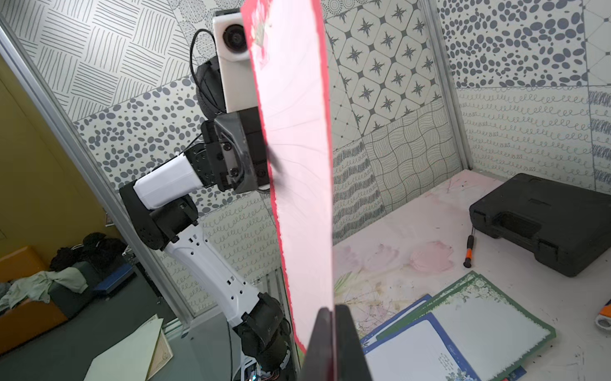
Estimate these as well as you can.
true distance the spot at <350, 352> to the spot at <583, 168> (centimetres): 80.0
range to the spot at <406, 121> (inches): 34.6
